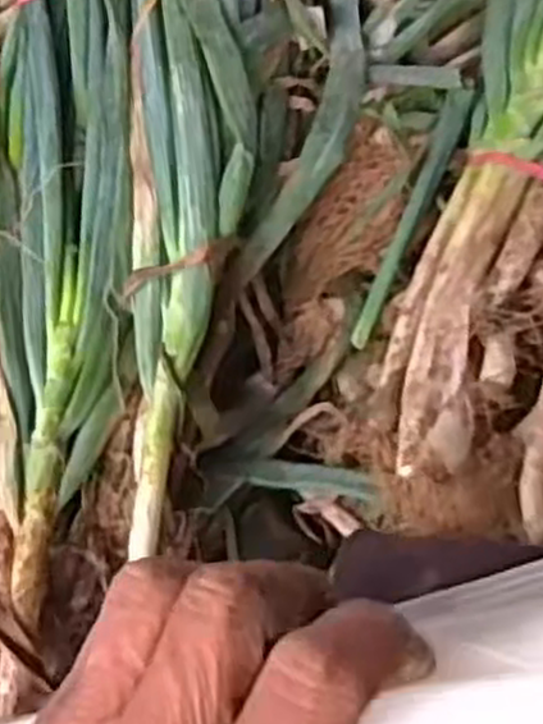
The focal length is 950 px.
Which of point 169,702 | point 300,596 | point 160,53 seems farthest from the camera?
point 160,53

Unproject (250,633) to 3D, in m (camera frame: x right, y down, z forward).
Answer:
(-0.006, 0.055, 0.213)

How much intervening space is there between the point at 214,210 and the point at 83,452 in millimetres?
240

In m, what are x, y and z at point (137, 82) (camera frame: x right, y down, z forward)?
(-0.131, -0.277, 0.909)

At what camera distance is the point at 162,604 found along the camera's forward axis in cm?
22.1

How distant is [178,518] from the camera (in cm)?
84.6

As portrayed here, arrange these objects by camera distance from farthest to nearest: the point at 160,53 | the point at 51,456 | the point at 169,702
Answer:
the point at 160,53 > the point at 51,456 > the point at 169,702

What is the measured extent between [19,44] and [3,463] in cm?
45.1

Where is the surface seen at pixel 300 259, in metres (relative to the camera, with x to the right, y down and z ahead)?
(0.028, -0.104, 0.961)

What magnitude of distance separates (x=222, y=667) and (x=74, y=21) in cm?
89.2

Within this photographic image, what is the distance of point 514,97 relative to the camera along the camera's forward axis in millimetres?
902

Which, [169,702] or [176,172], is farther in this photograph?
[176,172]

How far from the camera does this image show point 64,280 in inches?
34.13

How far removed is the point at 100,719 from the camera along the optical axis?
0.702 feet

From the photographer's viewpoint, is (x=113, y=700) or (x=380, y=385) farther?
(x=380, y=385)

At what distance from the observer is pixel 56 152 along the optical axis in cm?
89.4

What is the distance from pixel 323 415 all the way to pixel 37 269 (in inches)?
11.94

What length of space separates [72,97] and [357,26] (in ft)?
1.02

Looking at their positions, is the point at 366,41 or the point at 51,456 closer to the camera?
the point at 51,456

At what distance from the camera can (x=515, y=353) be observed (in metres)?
0.81

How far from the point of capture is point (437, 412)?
794 mm

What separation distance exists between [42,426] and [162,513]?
0.406 ft

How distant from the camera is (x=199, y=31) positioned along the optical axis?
0.89 meters
